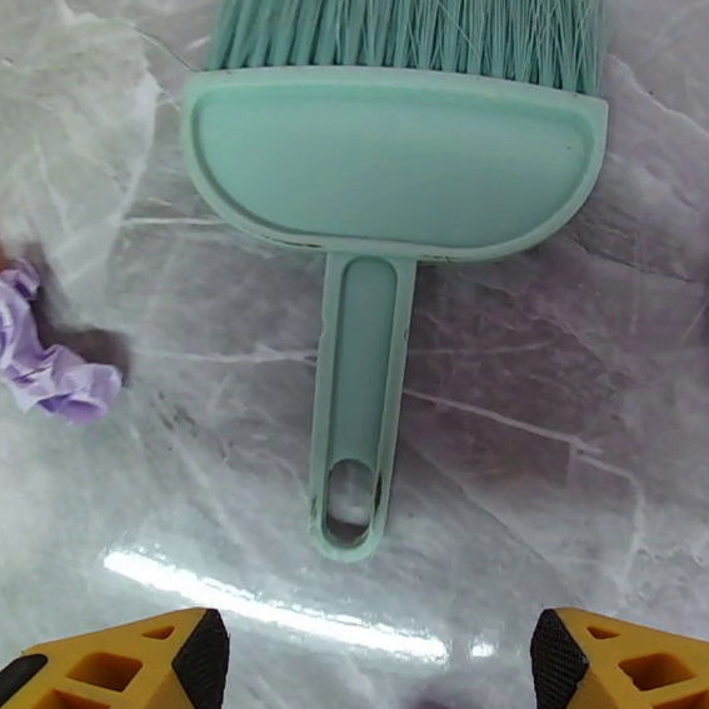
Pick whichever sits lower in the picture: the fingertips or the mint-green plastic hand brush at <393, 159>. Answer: the fingertips
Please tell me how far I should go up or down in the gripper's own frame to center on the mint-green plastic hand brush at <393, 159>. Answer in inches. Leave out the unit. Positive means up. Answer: 2.9
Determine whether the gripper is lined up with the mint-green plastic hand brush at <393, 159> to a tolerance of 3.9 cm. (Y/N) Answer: N
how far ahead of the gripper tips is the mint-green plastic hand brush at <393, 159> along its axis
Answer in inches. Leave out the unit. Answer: 3.5
